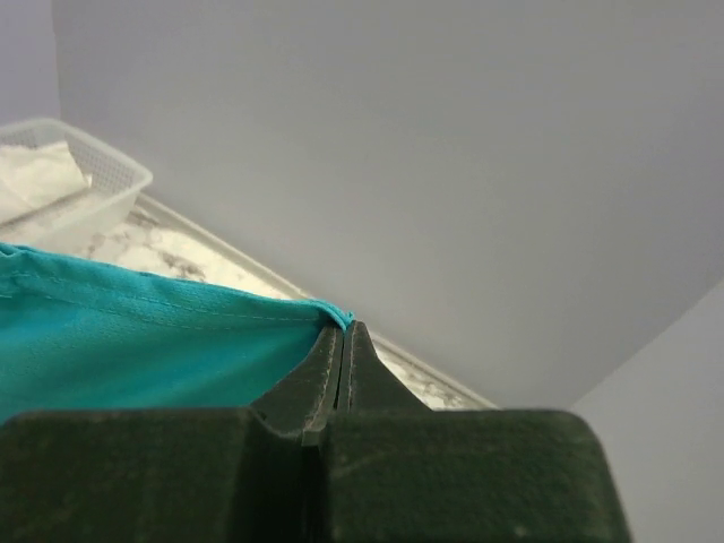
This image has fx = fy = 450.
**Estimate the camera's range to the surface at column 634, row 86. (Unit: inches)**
21.5in

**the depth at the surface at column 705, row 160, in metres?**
0.555m

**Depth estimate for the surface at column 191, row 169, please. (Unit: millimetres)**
879mm

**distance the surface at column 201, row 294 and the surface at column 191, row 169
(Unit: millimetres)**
819mm

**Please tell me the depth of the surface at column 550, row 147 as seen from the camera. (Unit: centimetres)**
61.4cm

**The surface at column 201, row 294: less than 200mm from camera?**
yes

